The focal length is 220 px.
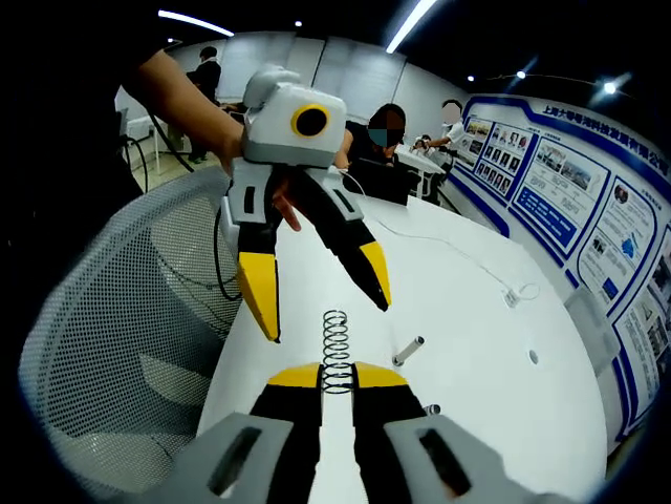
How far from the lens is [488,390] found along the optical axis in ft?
0.81

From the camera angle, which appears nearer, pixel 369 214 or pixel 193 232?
pixel 193 232

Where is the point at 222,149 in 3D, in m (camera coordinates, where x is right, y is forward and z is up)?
(-0.121, 0.186, 0.115)

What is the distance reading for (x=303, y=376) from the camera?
0.280ft

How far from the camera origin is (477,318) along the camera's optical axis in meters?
0.37

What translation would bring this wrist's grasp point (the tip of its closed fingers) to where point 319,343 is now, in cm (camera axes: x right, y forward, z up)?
(-2.9, 13.3, -4.2)

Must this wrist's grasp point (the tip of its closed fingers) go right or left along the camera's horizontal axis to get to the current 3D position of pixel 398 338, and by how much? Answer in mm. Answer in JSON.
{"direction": "right", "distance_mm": 82}

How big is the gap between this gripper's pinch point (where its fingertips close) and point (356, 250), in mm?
73

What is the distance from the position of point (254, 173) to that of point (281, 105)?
53 mm

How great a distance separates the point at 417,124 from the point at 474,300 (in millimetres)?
4676

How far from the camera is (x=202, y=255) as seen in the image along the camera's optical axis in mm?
250

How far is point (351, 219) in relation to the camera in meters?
0.16

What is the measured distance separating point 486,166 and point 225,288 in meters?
3.84

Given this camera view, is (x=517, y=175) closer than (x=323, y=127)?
No

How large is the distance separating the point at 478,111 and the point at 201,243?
4771 mm

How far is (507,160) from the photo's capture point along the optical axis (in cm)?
221.6

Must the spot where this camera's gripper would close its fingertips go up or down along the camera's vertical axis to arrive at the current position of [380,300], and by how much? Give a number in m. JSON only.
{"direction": "up", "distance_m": 0.035}

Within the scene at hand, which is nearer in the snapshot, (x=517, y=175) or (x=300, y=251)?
(x=300, y=251)

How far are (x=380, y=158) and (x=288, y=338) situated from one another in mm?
1079

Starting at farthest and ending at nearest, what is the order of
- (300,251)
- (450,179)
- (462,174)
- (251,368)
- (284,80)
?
(450,179)
(462,174)
(300,251)
(251,368)
(284,80)

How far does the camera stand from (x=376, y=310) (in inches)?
12.91

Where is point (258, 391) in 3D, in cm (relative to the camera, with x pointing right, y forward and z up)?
(-8.5, 19.1, -13.7)

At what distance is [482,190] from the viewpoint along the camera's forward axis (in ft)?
9.32

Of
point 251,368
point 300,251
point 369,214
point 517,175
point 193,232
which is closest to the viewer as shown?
point 251,368

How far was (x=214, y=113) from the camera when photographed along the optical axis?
179 mm

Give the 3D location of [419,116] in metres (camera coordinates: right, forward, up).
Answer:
(1.684, 3.687, 3.012)

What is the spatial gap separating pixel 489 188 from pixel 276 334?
3634 mm
